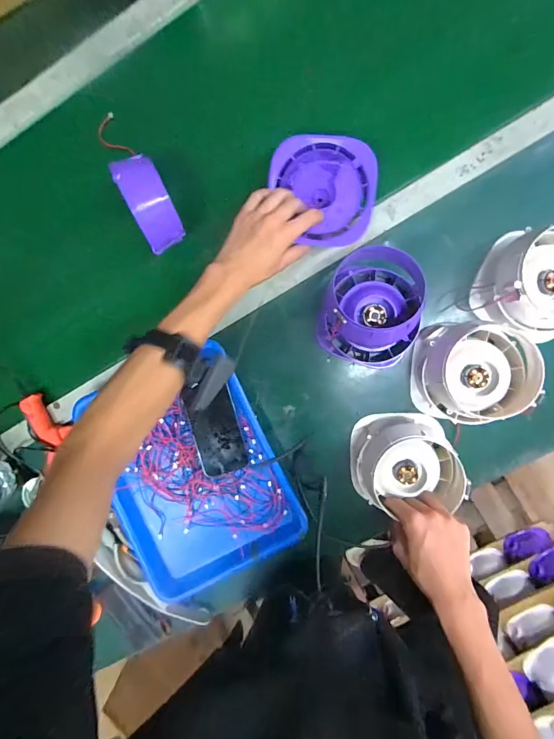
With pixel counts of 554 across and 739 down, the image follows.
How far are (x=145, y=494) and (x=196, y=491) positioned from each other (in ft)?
0.262

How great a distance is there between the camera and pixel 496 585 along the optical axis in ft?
3.350

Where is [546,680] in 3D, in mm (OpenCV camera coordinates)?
(572, 658, 813)

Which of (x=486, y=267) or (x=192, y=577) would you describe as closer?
(x=486, y=267)

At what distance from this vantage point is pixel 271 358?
0.567 meters

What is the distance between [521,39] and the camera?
2.291 feet

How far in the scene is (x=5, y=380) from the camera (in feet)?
1.804

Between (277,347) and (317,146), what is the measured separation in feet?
0.920

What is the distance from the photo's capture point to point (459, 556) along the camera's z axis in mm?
422

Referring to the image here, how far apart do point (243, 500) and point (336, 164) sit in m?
0.500

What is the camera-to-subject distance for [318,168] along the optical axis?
19.07 inches

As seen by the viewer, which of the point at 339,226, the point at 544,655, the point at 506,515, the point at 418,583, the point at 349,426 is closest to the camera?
the point at 418,583

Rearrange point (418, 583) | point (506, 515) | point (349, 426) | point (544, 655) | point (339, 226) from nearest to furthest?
point (418, 583), point (339, 226), point (349, 426), point (544, 655), point (506, 515)

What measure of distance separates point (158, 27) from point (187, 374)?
54.4cm

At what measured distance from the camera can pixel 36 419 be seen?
0.588 metres

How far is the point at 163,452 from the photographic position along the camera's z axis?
572mm

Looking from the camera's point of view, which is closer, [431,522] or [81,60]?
[431,522]

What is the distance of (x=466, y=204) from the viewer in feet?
1.691

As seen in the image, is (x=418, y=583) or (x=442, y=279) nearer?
(x=418, y=583)

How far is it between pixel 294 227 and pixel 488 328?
11.23 inches

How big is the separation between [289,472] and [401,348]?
0.817 ft

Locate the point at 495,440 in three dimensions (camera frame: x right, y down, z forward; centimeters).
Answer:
(31.9, 10.2, 54.4)

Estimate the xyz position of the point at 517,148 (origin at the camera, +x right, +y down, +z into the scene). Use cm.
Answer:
(33.3, -30.7, 49.8)
